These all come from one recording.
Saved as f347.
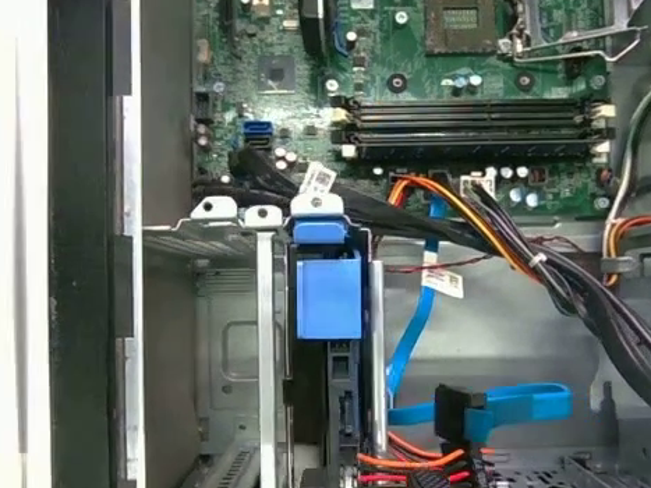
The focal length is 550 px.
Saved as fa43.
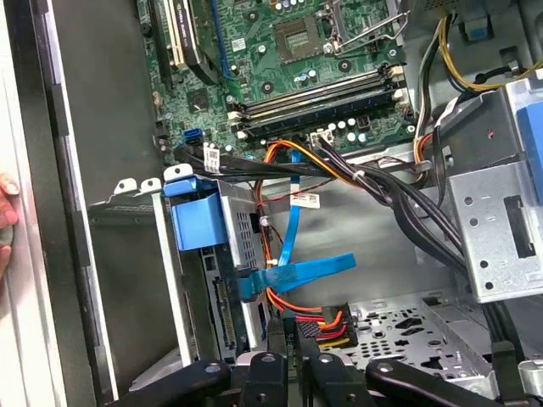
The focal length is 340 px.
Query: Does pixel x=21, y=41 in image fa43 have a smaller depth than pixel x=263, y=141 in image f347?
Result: yep
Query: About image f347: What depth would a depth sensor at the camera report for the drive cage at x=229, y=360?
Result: 13.1 inches
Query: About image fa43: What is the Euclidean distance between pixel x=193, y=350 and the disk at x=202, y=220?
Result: 3.0 inches
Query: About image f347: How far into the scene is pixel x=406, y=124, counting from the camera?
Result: 12.7 inches
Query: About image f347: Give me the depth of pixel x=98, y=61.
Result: 6.9 inches
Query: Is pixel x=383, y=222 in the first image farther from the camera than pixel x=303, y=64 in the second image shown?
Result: nope
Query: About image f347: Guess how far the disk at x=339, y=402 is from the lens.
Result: 7.2 inches
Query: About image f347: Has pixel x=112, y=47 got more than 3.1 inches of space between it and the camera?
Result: yep
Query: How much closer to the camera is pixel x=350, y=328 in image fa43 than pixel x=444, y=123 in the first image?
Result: 2.6 inches
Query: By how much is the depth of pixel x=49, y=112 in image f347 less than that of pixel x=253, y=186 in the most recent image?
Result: 4.6 inches
